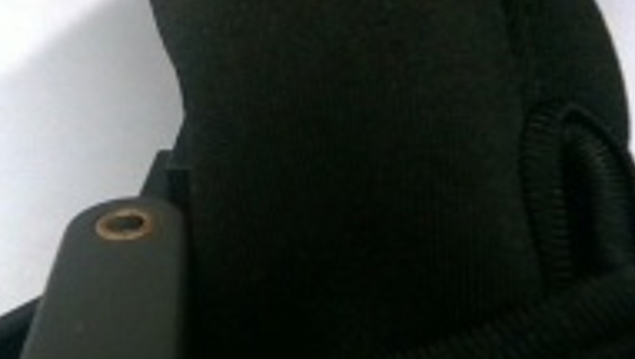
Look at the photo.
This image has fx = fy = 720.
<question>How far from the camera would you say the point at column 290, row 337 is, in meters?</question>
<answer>0.075</answer>
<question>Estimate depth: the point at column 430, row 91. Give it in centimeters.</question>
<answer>7.2</answer>
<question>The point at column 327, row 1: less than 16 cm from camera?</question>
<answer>Yes</answer>
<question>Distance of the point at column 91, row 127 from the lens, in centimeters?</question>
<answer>16.5</answer>
